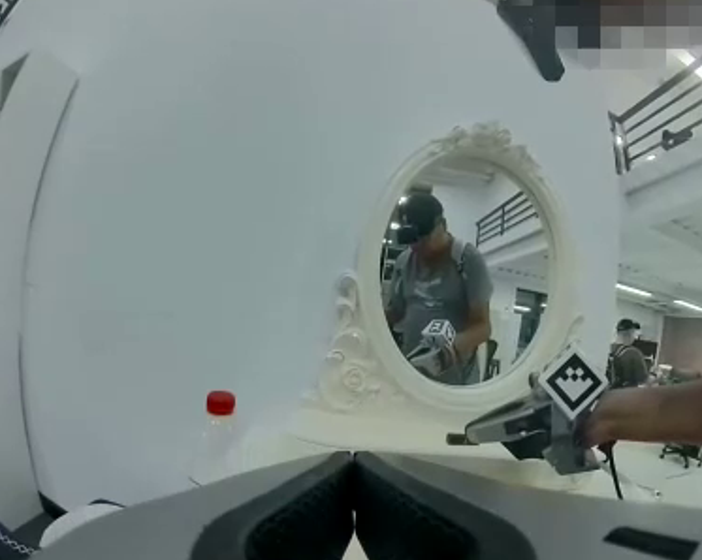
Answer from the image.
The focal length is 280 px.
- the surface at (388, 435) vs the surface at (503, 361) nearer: The surface at (388, 435)
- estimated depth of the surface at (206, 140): 27 in
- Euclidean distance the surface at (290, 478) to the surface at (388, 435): 21 in
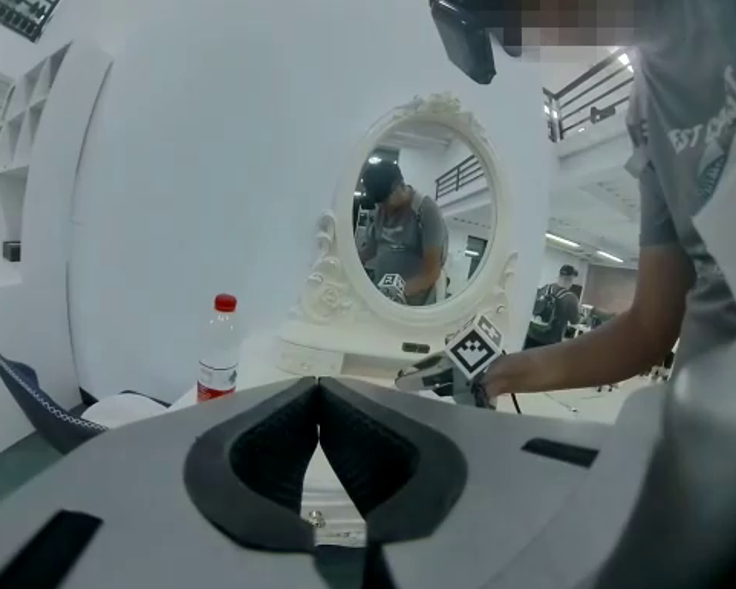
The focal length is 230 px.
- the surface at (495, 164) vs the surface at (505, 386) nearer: The surface at (505, 386)
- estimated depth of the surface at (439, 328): 28 in
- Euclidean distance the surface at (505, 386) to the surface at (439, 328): 14 in
